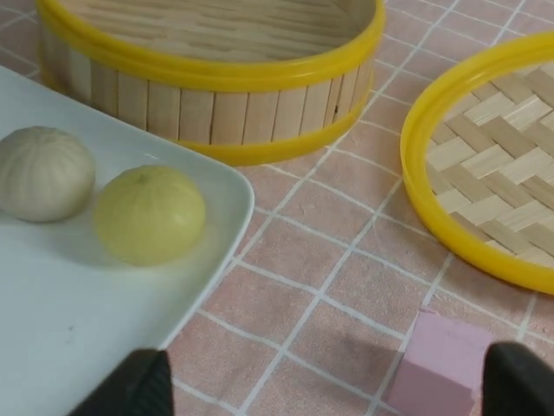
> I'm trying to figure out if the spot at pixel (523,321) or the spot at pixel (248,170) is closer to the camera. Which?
The spot at pixel (523,321).
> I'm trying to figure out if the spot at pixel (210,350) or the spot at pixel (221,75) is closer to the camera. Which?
The spot at pixel (210,350).
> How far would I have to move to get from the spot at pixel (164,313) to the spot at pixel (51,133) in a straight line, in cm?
11.1 centimetres.
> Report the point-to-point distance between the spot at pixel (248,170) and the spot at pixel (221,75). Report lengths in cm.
6.4 centimetres.
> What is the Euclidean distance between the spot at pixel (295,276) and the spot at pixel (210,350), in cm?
6.6 centimetres.
